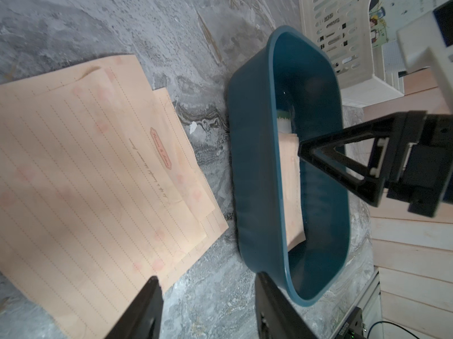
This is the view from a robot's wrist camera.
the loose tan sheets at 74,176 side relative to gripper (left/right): Left
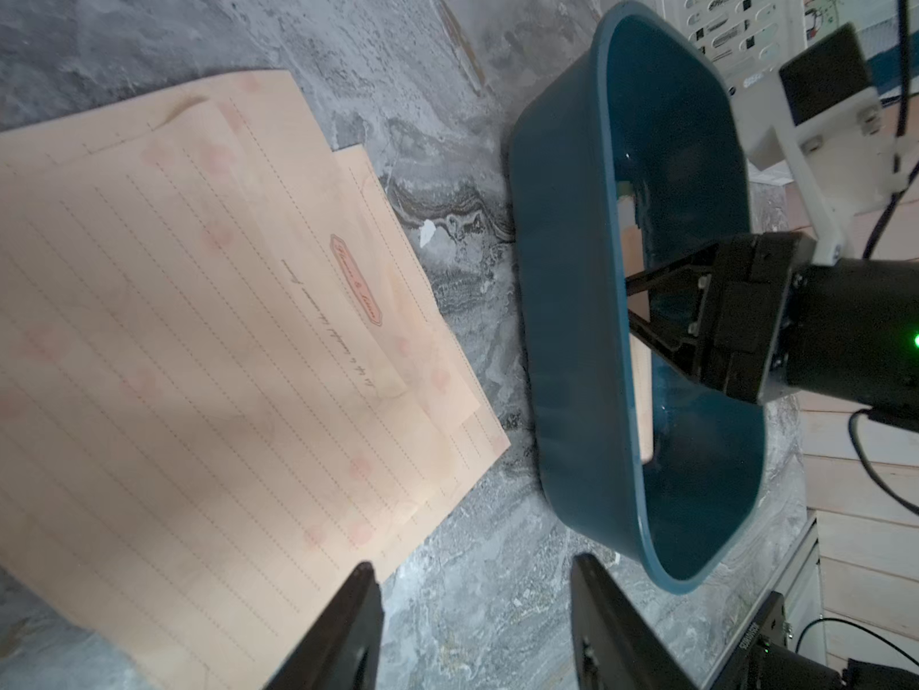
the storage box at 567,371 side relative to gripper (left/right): Right
